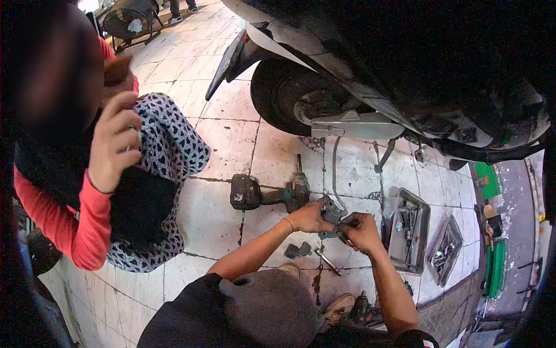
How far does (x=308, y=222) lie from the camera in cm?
41.9

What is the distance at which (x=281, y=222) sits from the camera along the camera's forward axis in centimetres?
39.9

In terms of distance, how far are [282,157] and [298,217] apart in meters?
0.367

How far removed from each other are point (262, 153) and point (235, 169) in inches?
5.04

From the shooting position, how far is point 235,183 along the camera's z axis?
23.47 inches

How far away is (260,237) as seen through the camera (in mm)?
374

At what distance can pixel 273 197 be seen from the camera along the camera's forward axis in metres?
0.615

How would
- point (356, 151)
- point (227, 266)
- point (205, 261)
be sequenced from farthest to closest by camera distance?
point (356, 151), point (205, 261), point (227, 266)

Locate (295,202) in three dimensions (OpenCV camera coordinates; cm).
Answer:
(3.4, 7.4, 61.9)

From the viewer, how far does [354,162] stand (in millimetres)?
781

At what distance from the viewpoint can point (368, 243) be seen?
35.3cm

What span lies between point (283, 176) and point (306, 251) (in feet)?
0.993

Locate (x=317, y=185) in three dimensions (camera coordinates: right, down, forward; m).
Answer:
(0.131, 0.019, 0.712)

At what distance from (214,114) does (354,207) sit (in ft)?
2.505

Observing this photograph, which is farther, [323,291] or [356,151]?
[356,151]

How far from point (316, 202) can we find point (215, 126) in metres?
0.570

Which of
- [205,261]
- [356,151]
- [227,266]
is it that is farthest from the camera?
[356,151]

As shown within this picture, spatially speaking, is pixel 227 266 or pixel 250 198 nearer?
pixel 227 266

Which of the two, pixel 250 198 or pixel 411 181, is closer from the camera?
pixel 250 198

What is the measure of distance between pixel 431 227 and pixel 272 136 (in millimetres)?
957

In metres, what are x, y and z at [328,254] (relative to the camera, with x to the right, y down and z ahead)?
(0.167, 0.281, 0.628)

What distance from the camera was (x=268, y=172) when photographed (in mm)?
702

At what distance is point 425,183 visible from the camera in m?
0.817
